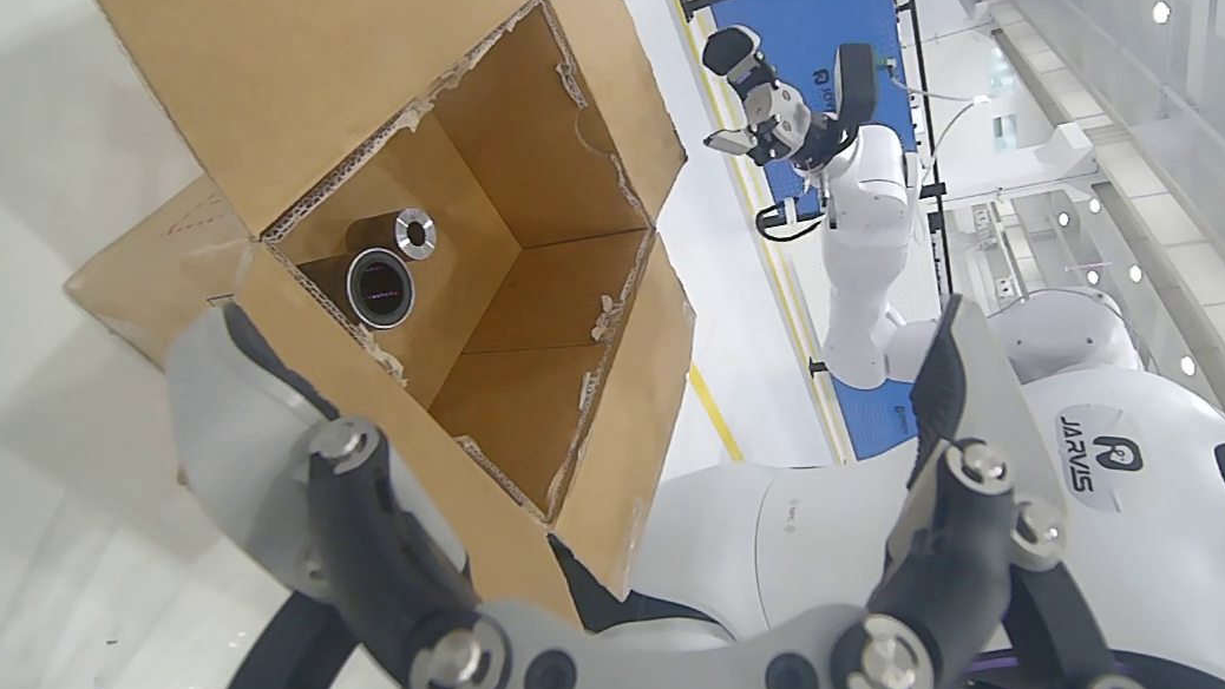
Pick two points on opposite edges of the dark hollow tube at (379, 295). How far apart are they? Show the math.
Actual span ≈ 5.4 cm
Endpoints: (340, 255), (404, 320)
Apparent span = sqrt((404 - 340)^2 + (320 - 255)^2) = 91 px
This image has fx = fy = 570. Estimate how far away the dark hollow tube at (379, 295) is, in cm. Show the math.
Distance = focal length * actual span / apparent span = 570 * 5.4 / 91 = 33.8 cm
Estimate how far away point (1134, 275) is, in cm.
525.5
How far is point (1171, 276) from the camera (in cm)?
496.3
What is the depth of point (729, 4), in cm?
288.0
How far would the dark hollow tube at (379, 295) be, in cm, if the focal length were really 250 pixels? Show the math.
Distance = focal length * actual span / apparent span = 250 * 5.4 / 91 = 14.8 cm
